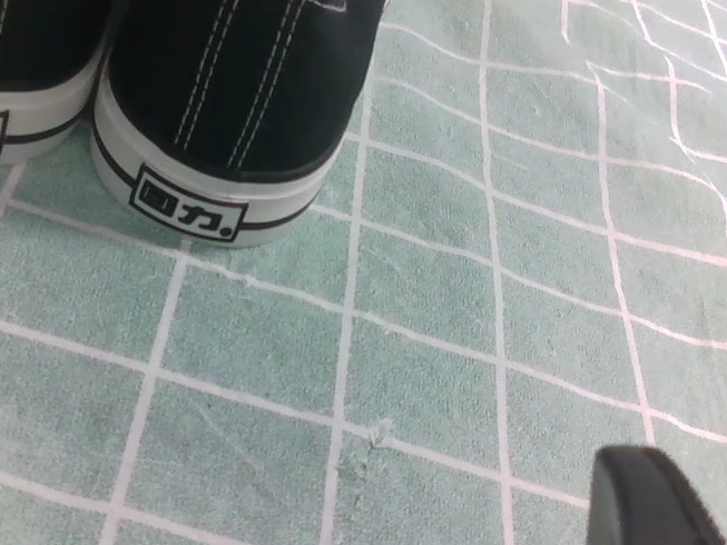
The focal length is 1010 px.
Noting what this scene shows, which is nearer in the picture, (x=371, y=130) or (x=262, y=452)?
(x=262, y=452)

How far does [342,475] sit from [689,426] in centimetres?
12.7

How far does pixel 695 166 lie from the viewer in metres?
0.447

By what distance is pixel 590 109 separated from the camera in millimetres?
438

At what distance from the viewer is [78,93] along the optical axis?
27.7cm

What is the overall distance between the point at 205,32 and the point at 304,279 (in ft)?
0.269

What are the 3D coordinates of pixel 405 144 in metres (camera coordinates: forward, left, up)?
(0.368, -0.015, 0.047)

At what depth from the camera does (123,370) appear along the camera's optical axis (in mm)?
252

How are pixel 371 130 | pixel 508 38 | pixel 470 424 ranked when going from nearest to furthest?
pixel 470 424 < pixel 371 130 < pixel 508 38

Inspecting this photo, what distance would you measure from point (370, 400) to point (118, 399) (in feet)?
0.230

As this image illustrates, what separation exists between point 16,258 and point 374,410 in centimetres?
10.4

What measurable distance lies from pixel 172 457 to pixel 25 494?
3.6 cm

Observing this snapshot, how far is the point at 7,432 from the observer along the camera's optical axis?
0.228 meters

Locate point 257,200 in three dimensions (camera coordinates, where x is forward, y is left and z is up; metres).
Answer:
(0.283, 0.030, 0.020)

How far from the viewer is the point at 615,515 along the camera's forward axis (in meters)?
0.097

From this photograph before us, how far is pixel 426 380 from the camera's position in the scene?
0.293 m

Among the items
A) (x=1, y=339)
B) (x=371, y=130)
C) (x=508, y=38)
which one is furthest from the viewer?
(x=508, y=38)

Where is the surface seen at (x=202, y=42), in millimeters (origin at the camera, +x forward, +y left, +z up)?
(251, 40, 57)

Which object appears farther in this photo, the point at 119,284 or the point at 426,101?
the point at 426,101

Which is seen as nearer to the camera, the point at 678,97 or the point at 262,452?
the point at 262,452

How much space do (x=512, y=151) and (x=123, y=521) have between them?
0.748 ft

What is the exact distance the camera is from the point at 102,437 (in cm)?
23.8

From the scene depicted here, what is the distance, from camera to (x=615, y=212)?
15.44 inches
